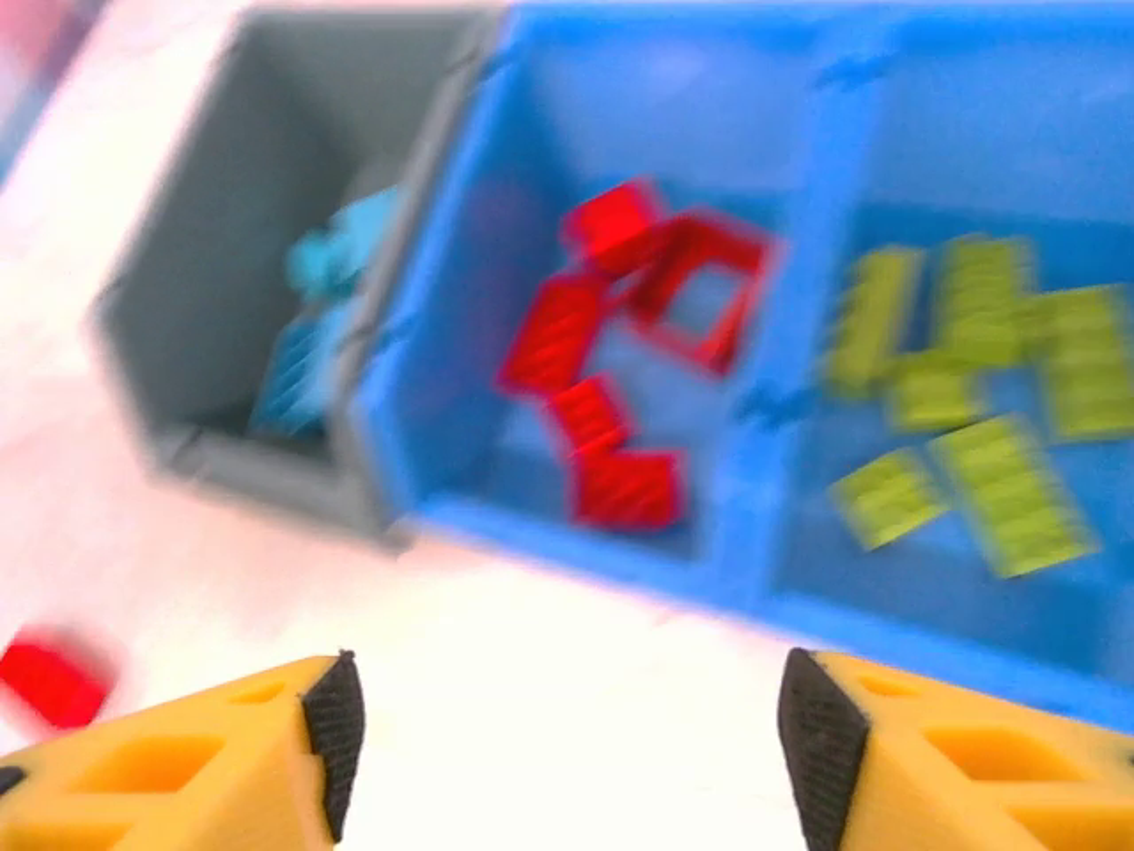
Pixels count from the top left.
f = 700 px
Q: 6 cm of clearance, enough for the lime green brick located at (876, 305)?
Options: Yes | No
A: Yes
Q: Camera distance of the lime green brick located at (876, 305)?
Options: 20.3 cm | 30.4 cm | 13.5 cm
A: 30.4 cm
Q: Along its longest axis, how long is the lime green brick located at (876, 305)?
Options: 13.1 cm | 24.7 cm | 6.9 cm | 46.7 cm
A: 6.9 cm
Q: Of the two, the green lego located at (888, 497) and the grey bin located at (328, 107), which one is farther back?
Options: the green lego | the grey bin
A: the grey bin
